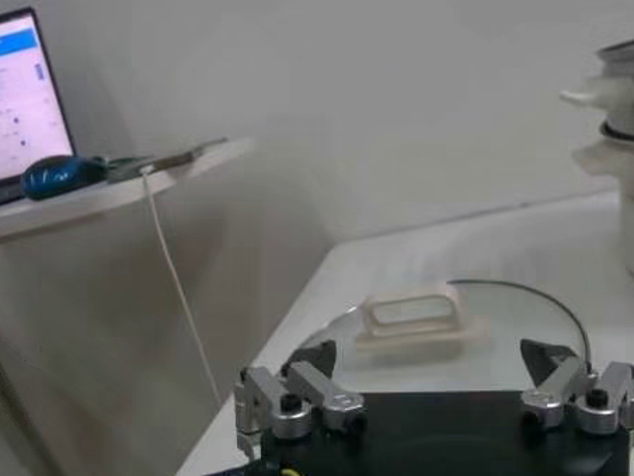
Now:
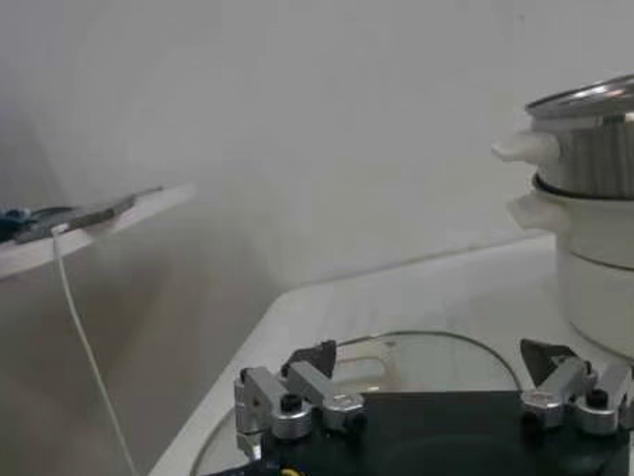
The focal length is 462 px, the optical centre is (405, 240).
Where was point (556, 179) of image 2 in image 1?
[629, 124]
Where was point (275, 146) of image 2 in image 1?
[332, 100]
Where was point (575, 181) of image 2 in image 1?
out of view
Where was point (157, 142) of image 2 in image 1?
[219, 96]
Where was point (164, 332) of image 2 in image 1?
[225, 280]
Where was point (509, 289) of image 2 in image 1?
[567, 243]
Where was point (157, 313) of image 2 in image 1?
[219, 262]
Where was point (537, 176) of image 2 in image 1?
[606, 124]
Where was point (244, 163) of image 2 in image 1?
[302, 117]
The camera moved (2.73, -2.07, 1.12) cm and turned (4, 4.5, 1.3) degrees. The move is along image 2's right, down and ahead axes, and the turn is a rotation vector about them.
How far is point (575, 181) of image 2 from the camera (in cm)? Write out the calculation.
In image 1: out of view, so can't triangulate
Estimated depth: about 37.4 cm
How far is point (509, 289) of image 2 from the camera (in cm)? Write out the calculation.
In image 1: (567, 243)
Lens distortion: small
Corrected for the turn = (567, 243) rotated by (-4, -4.5, -1.3) degrees = (528, 272)
Disparity in x = 528 - 509 = 19 px
Pixels from centre = 528 - 405 = 123 px
Depth = (focal length * move right - pixels from centre * move ahead) / disparity = (462 * 2.73 - 123 * 1.12) / 19 = (1261.26 - 137.76) / 19 = 1123.5 / 19 = 59.1 cm
